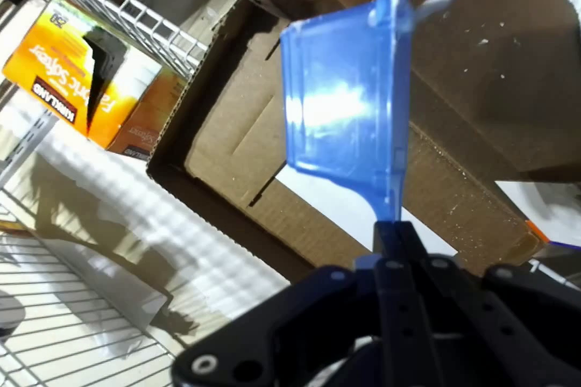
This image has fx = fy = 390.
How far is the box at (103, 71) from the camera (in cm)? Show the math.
Actual span ~ 12.3 cm
Edge pixels: (68, 122), (125, 40)
Span in pixels = sqrt((125 - 68)**2 + (122 - 40)**2) = 100 px
Depth = focal length * actual span / span in pixels = 390 * 12.3 / 100 = 48.0 cm
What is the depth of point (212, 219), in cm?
32.5
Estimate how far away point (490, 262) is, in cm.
33.2
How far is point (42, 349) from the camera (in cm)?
51.1
